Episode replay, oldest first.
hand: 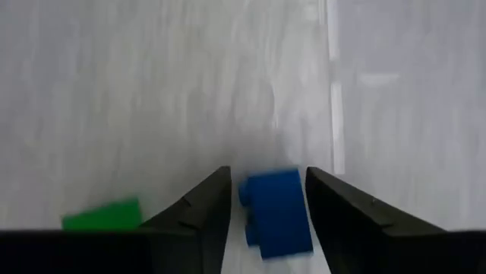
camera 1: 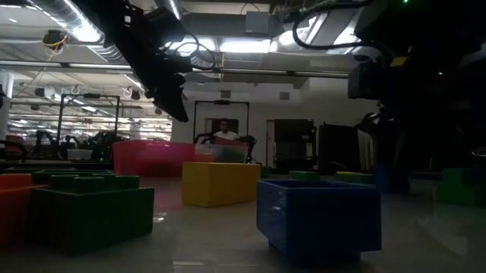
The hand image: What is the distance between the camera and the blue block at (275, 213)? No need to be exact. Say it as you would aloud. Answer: Four inches
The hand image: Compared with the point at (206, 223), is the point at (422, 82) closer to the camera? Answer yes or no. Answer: No
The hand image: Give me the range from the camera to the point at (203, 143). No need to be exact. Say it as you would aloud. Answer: Five inches
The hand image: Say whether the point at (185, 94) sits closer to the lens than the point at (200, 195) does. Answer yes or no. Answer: No
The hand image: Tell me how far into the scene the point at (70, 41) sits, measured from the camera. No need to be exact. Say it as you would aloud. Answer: Five inches
